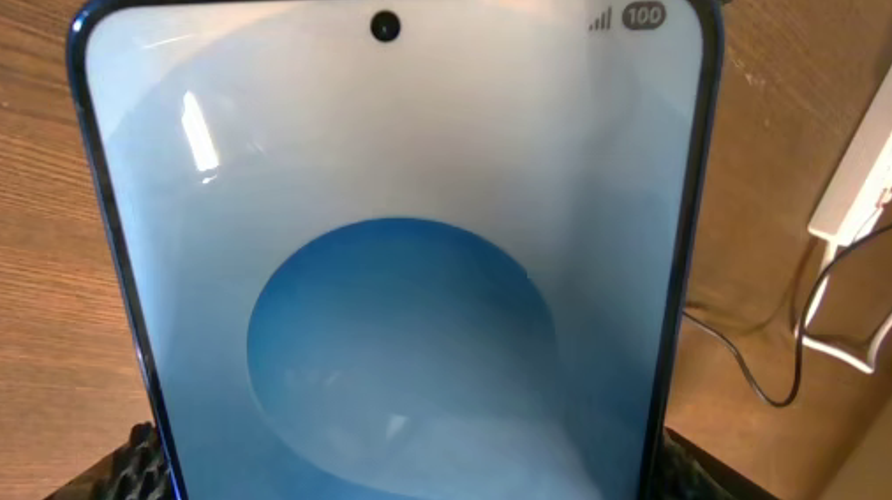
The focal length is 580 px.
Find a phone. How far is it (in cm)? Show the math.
Position in the image: (397, 150)
Opposite edges: (122, 283), (686, 267)
Span in pixels = sqrt((686 - 122)**2 + (283 - 267)**2) = 564 px
Real span ~ 7.4 cm
Distance from the camera = focal length * real span / span in pixels = 580 * 7.4 / 564 = 7.6 cm
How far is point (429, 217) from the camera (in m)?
0.072
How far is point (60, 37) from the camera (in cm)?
20.0
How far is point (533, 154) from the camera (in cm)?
6.8
